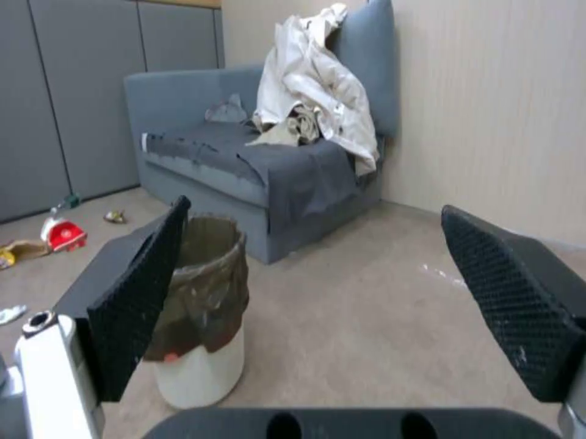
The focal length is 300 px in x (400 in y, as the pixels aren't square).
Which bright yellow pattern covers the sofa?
The sofa has no yellow pattern; it is a plain blue-grey.
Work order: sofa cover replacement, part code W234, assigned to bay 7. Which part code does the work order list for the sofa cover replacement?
W234
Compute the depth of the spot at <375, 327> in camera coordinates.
about 0.765 metres
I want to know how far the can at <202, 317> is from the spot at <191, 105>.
about 1.635 metres
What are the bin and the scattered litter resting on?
They are resting on a beige floor.
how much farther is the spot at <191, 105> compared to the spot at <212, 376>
about 1.349 metres
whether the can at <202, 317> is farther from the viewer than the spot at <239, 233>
no
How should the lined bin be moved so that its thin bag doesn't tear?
Hold the bin's rigid body
